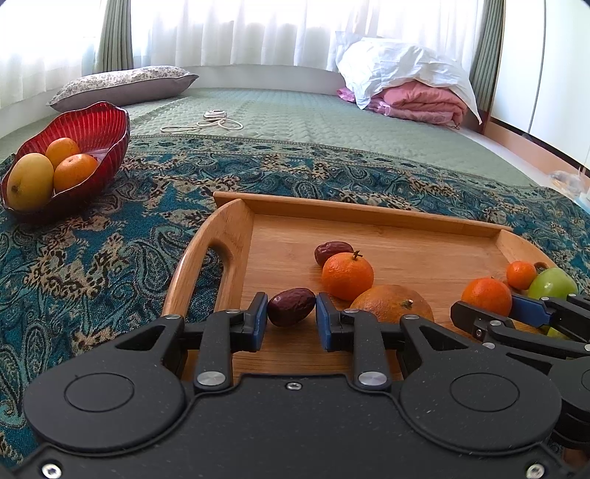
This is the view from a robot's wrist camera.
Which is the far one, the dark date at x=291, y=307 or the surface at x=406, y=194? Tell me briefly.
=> The surface at x=406, y=194, I'd say.
